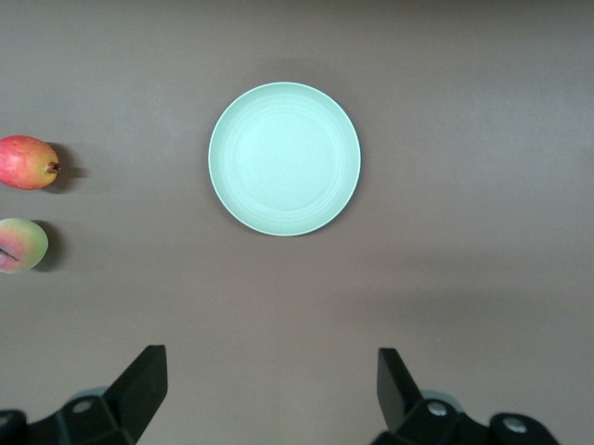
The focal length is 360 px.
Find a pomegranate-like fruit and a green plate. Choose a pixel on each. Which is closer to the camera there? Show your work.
Pomegranate-like fruit: pixel (27, 162), depth: about 49.8 cm
Green plate: pixel (285, 158), depth: about 55.2 cm
Comparison: 49.8 < 55.2
Answer: pomegranate-like fruit
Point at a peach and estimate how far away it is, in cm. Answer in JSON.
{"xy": [20, 243], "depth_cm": 51.8}
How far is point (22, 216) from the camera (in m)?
0.577
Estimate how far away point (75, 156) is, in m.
0.562
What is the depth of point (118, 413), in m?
0.112
